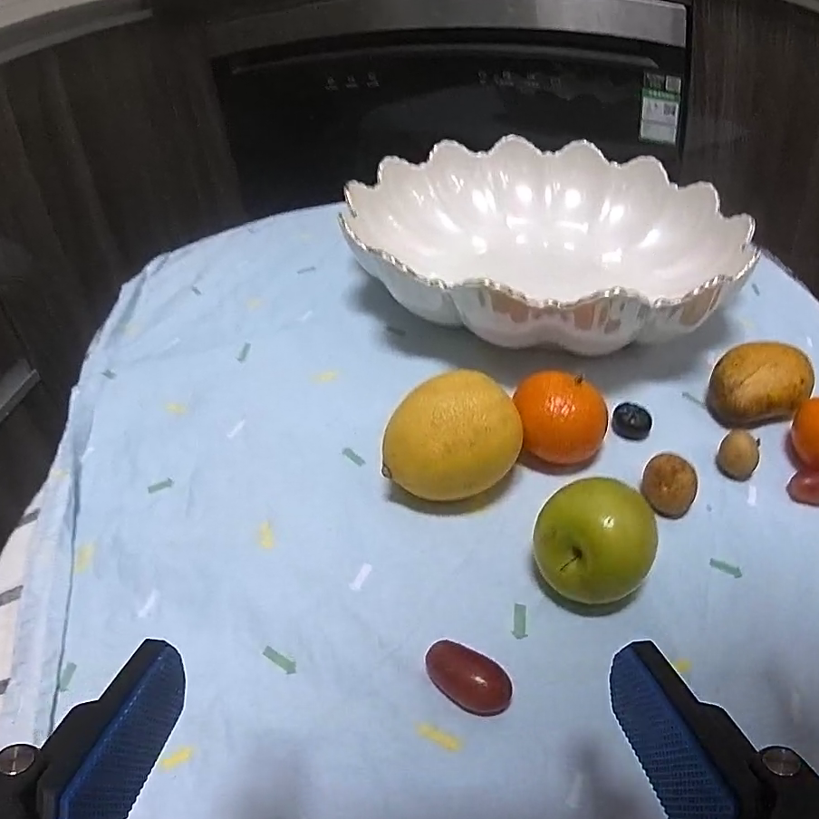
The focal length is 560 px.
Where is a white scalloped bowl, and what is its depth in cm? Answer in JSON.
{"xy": [585, 253], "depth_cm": 39.7}
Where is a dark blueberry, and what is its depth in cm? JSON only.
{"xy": [631, 420], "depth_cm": 26.6}
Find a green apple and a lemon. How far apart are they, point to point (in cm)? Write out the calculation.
Green apple: pixel (595, 534), depth: about 18.8 cm
Lemon: pixel (455, 437), depth: about 22.3 cm
Gap in the image plane: about 6.0 cm
Depth gap = 22.3 - 18.8 = 3.5 cm
Distance = sqrt(gap in the image plane^2 + depth gap^2) = sqrt(6.0^2 + 3.5^2) = 6.9 cm
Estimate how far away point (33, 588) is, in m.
0.23
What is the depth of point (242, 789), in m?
0.17
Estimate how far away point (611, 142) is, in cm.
51.3
